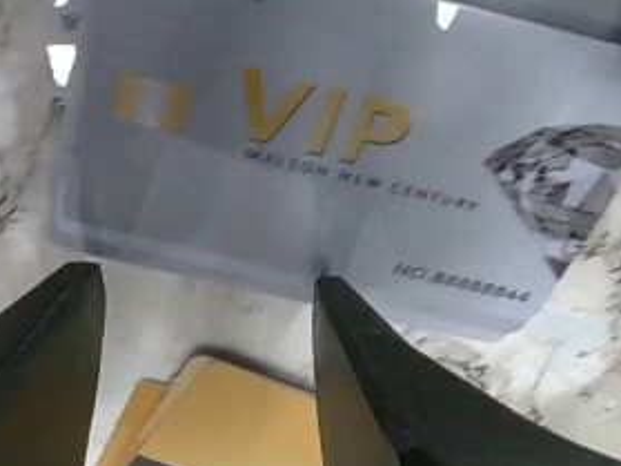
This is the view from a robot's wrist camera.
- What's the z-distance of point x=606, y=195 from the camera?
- ~14.7 cm
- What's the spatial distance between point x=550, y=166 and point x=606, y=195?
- ~1.2 cm
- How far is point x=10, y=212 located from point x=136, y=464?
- ~7.0 cm
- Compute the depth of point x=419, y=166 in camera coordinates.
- ~14.1 cm
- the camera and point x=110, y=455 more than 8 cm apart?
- Yes
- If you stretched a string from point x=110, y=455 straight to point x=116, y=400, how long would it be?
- ~1.8 cm
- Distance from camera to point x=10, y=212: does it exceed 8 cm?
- Yes
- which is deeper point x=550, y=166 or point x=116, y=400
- Point x=116, y=400
